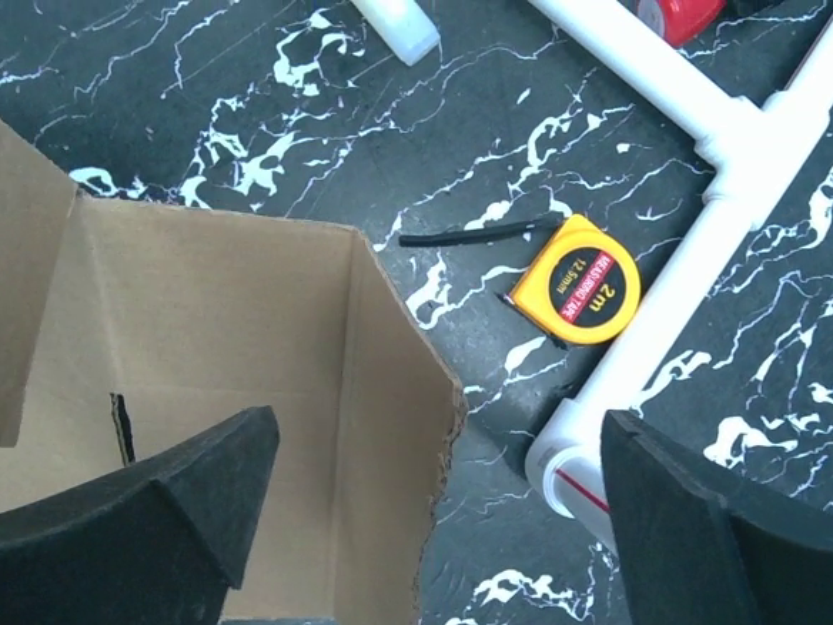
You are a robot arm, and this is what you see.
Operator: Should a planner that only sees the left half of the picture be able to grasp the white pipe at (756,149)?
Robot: no
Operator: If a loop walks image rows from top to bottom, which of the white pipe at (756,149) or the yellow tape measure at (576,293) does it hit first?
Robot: the white pipe
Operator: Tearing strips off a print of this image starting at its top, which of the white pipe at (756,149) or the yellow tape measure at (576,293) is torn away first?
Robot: the white pipe
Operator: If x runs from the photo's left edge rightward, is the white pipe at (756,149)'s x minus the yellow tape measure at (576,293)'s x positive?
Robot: yes
